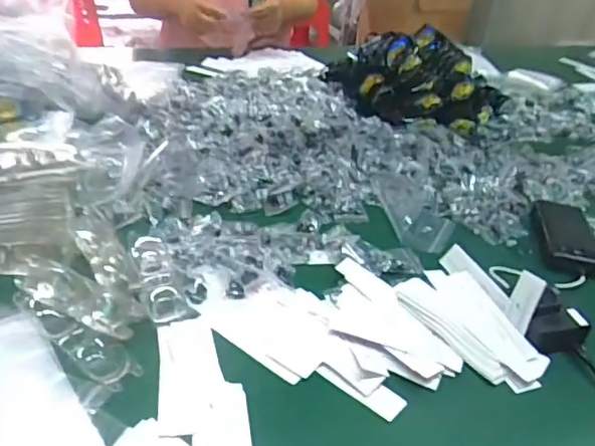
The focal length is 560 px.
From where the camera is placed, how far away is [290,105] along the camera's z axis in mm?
1099

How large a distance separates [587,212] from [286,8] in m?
0.833

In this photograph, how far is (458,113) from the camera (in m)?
1.103

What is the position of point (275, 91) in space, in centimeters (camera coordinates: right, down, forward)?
(-4.5, -27.3, 116.1)

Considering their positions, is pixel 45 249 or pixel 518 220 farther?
pixel 518 220

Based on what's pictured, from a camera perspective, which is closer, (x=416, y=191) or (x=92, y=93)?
(x=416, y=191)

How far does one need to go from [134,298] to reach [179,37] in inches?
44.60

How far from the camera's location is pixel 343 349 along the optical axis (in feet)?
1.894

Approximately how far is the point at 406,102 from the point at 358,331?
0.628 m

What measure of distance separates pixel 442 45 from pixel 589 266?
2.072 ft

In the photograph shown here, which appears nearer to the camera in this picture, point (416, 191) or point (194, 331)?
point (194, 331)

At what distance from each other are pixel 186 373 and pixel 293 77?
84.1 cm

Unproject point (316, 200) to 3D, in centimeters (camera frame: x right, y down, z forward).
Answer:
(2.8, -3.4, 83.9)

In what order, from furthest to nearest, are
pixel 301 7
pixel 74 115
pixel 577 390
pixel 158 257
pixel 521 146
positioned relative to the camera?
pixel 301 7
pixel 521 146
pixel 74 115
pixel 158 257
pixel 577 390

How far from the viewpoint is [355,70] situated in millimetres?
1200

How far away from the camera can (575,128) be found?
1.209m

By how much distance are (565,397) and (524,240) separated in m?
0.273

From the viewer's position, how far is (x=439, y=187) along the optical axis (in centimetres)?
90.4

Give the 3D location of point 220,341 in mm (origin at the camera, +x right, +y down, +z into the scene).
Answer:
(-82, 126, 594)

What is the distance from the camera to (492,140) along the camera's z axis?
1113mm

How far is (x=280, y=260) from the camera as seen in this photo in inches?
27.32

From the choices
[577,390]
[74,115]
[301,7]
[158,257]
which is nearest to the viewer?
[577,390]

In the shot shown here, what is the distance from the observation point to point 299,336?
597 millimetres
